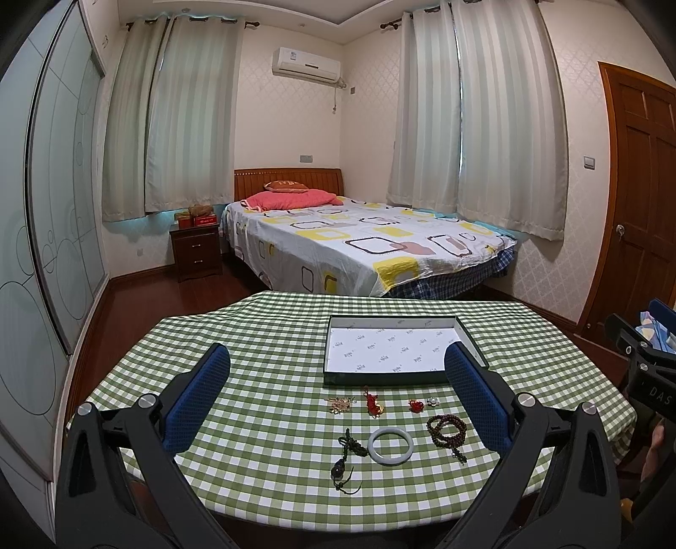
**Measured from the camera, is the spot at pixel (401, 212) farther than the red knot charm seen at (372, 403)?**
Yes.

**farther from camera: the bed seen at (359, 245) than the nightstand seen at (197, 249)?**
No.

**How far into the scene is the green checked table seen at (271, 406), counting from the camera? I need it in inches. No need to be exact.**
About 15in.

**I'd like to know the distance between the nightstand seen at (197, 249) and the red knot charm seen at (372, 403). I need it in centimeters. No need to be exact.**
About 214cm.

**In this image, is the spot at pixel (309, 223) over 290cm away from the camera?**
No.

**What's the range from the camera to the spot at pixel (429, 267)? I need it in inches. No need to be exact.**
About 40in.

